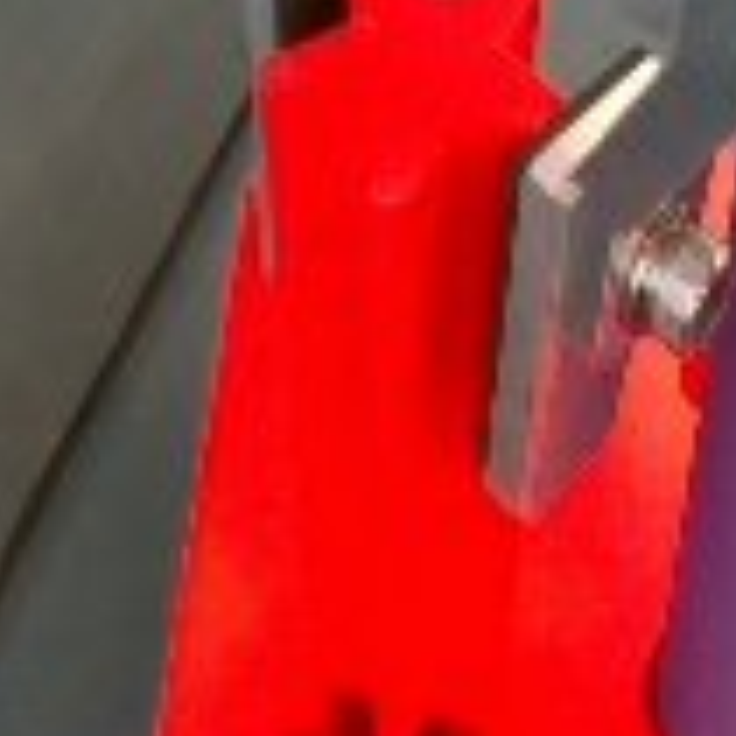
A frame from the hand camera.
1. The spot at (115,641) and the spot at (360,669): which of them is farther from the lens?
The spot at (115,641)
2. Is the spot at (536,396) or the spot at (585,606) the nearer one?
The spot at (536,396)
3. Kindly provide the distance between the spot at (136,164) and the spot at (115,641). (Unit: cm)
11.5 cm
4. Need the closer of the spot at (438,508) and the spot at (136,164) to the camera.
The spot at (438,508)
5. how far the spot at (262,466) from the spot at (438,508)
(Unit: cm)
8.4 cm
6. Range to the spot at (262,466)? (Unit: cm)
23.2 cm
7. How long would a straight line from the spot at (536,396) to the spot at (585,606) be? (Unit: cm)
8.7 cm
